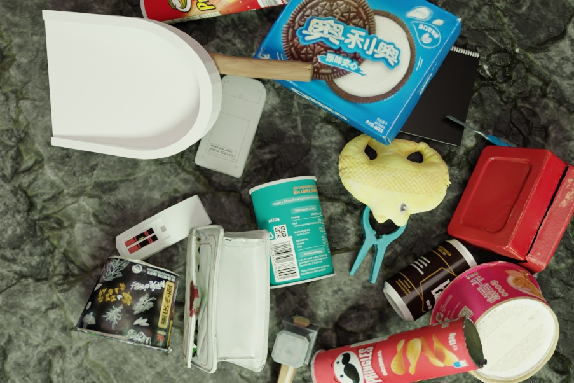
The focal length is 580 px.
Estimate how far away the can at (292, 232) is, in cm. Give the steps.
Edge pixels: (280, 179), (302, 283)
Actual span parallel to the image plane ≈ 15.3 cm
Span in the image = sqrt((302 - 280)^2 + (283 - 179)^2) = 106 px
Depth = focal length * actual span / span in the image = 580 * 15.3 / 106 = 83.7 cm
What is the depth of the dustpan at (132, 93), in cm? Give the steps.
Edge pixels: (48, 84), (221, 84)
Actual span parallel to the image plane ≈ 24.3 cm
Span in the image = 221 - 48 = 173 px
Depth = focal length * actual span / span in the image = 580 * 24.3 / 173 = 81.5 cm
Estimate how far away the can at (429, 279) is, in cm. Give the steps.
Edge pixels: (392, 307), (470, 252)
Actual span parallel to the image plane ≈ 14.1 cm
Span in the image = sqrt((470 - 392)^2 + (307 - 252)^2) = 95 px
Depth = focal length * actual span / span in the image = 580 * 14.1 / 95 = 86.1 cm
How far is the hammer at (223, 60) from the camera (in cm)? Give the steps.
Edge pixels: (153, 21), (312, 65)
Actual span parallel to the image plane ≈ 23.9 cm
Span in the image = sqrt((312 - 153)^2 + (65 - 21)^2) = 165 px
Depth = focal length * actual span / span in the image = 580 * 23.9 / 165 = 84.0 cm
